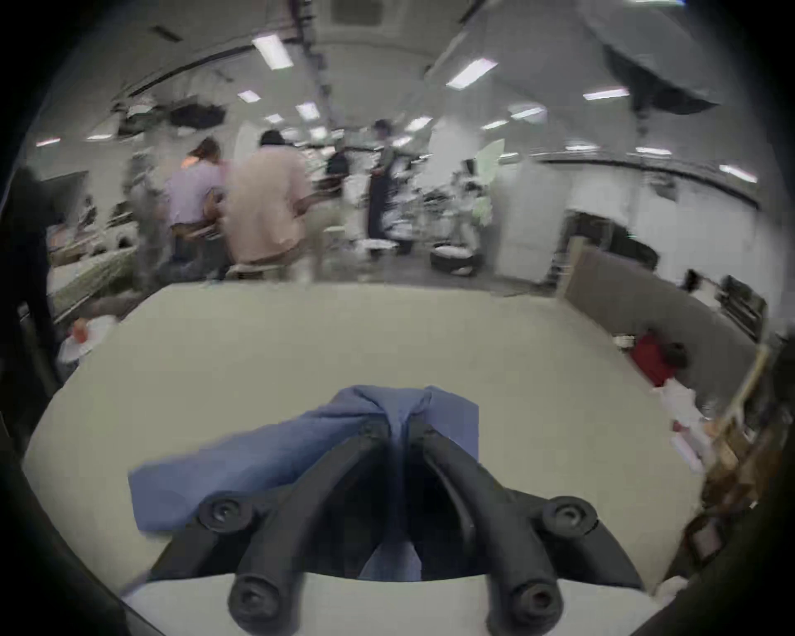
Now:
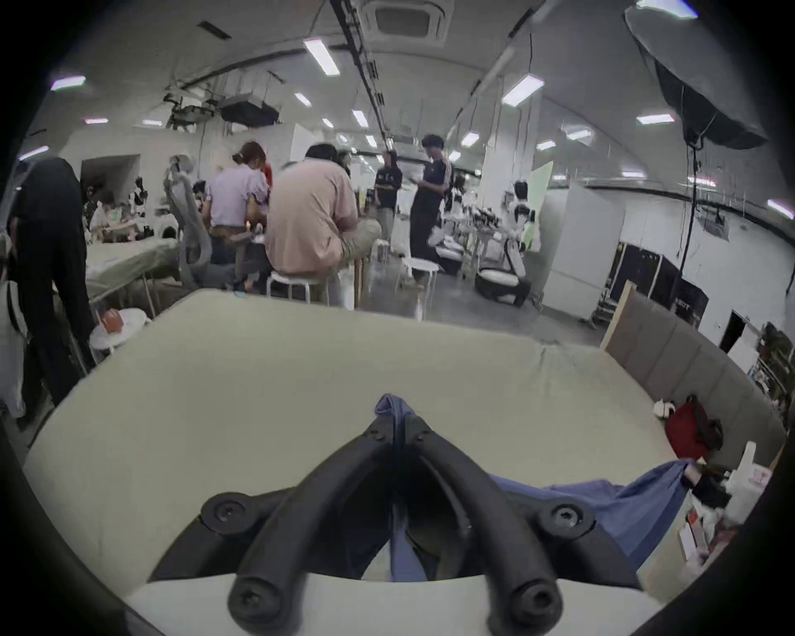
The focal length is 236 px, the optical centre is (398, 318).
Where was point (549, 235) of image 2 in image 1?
[501, 208]
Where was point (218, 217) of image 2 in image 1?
[176, 215]
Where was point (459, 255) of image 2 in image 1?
[411, 235]
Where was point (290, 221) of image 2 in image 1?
[250, 210]
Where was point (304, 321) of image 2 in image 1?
[274, 299]
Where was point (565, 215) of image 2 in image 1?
[516, 189]
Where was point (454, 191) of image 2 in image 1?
[402, 175]
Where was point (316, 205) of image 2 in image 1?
[273, 191]
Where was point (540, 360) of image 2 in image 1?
[501, 312]
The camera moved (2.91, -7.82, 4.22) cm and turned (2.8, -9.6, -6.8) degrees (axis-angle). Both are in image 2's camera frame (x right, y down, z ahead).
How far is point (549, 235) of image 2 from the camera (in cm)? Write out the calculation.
Match in image 1: (501, 208)
Lens distortion: too large to triangulate
Estimated depth ≈ 266.0 cm
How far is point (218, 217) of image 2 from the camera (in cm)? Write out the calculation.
Match in image 1: (176, 215)
Lens distortion: too large to triangulate
Estimated depth ≈ 108.3 cm
